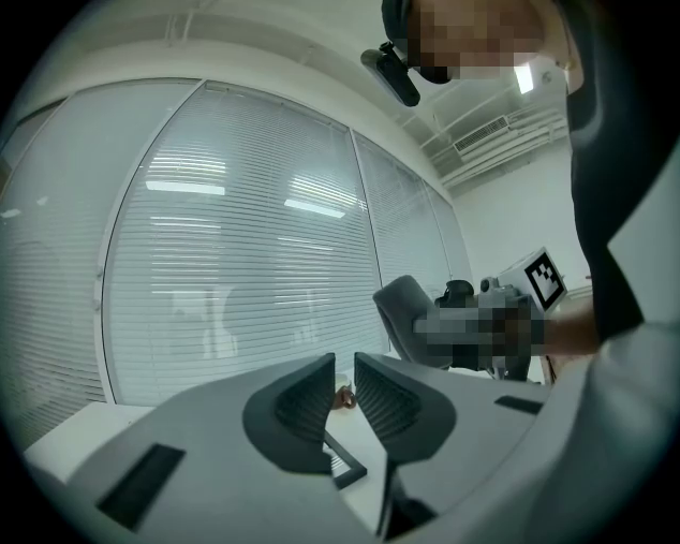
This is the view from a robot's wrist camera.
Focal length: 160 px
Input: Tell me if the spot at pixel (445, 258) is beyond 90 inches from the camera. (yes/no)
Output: No
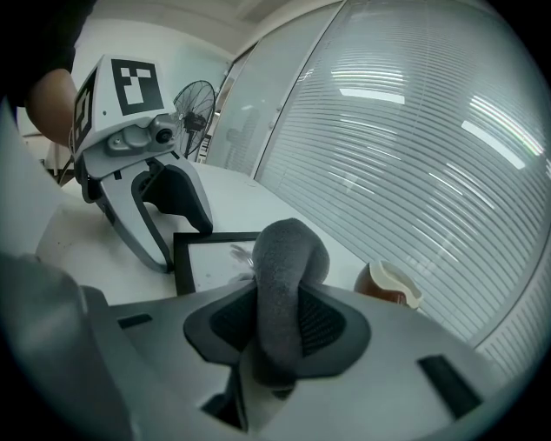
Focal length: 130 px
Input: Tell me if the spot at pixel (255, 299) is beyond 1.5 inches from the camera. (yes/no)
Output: Yes
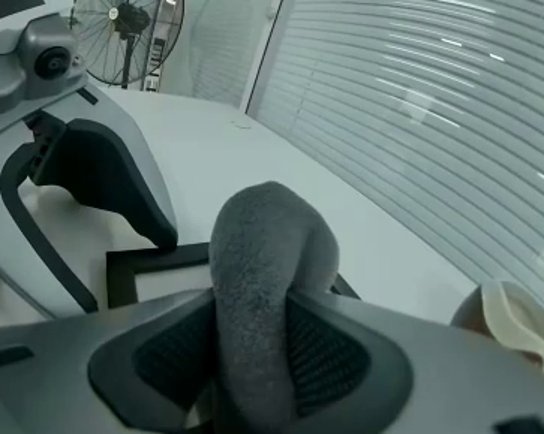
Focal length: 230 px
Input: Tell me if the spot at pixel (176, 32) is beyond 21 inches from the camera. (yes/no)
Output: Yes
